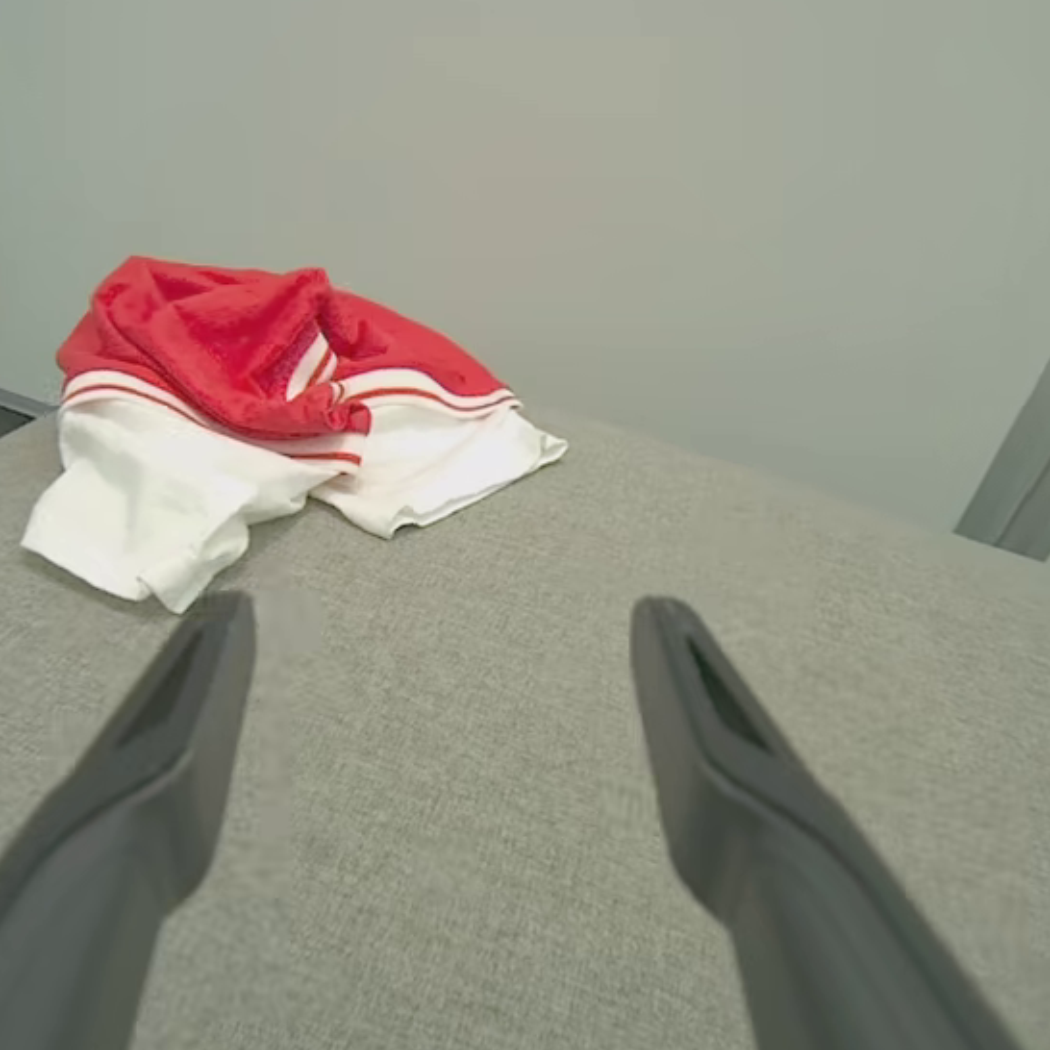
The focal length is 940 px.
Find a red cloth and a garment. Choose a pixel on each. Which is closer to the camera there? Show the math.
Red cloth: pixel (204, 329), depth: about 39.3 cm
Garment: pixel (299, 425), depth: about 34.9 cm
Depths: 34.9 < 39.3
Answer: garment
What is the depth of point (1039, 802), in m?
0.285
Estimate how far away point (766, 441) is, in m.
0.764
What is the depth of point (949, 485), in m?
0.734
